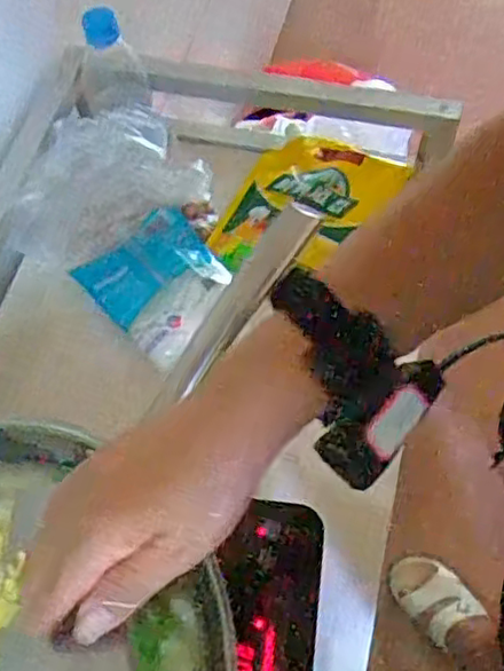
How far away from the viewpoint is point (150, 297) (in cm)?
66.4

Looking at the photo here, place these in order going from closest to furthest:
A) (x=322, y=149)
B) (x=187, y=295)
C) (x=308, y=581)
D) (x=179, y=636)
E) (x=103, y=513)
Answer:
(x=103, y=513) → (x=179, y=636) → (x=308, y=581) → (x=187, y=295) → (x=322, y=149)

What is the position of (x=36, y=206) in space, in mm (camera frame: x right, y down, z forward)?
(-197, -118, 665)

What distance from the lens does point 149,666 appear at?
45.4cm

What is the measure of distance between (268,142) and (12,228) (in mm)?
273

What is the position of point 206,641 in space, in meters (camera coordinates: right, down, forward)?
(-0.028, 0.193, 0.466)

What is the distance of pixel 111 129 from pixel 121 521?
0.428 metres

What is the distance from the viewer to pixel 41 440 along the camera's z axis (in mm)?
499

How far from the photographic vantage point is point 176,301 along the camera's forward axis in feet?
2.180

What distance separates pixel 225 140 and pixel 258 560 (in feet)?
1.429

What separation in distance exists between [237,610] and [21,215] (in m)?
0.393

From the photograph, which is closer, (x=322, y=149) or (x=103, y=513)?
(x=103, y=513)

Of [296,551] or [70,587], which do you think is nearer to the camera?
[70,587]

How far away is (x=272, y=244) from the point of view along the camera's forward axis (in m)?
0.518

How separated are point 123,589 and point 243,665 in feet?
0.718

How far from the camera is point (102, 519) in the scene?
0.321 m

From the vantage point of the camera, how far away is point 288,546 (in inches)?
21.35

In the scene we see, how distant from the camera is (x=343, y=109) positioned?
682 millimetres

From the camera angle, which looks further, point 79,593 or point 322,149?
point 322,149

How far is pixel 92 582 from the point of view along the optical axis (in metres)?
0.328

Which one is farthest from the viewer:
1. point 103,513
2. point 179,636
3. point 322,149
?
point 322,149

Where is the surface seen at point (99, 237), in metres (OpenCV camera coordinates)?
(-0.145, -0.093, 0.689)

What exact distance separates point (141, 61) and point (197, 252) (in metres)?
0.196
